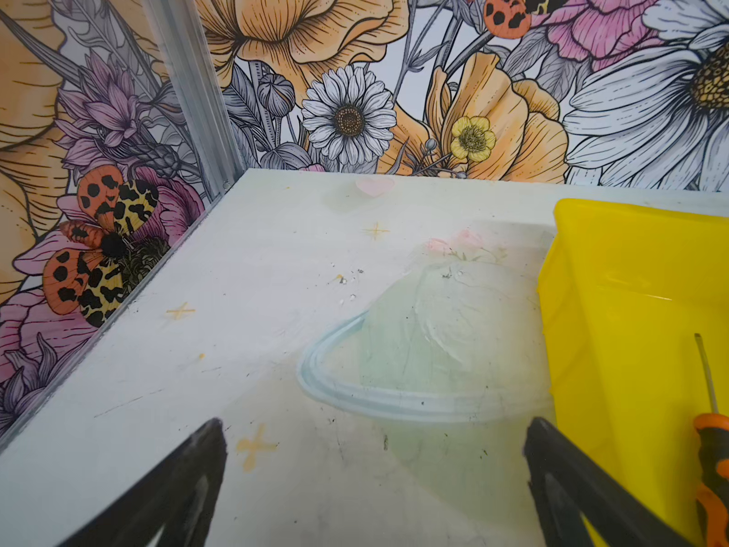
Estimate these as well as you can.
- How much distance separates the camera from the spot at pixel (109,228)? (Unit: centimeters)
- Estimated at 31.6 cm.
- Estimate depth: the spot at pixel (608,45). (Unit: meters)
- Approximately 0.314 m.
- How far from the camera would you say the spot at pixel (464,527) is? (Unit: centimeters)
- It's 16.2 cm away.
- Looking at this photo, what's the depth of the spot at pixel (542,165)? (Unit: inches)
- Roughly 15.9 in.
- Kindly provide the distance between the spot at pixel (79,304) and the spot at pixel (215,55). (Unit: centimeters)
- 31.1 cm or so.
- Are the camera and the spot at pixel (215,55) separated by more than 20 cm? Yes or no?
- yes
